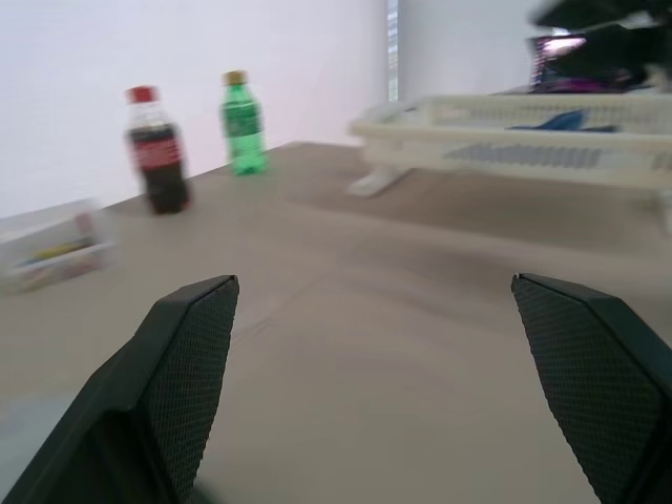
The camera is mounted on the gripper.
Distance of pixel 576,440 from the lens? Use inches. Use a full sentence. The camera's distance to pixel 576,440 comes out to 3 in.
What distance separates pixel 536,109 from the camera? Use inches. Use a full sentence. The camera sees pixel 536,109 at a depth of 22 in.
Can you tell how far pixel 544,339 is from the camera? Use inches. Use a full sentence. The camera depth at pixel 544,339 is 3 in.
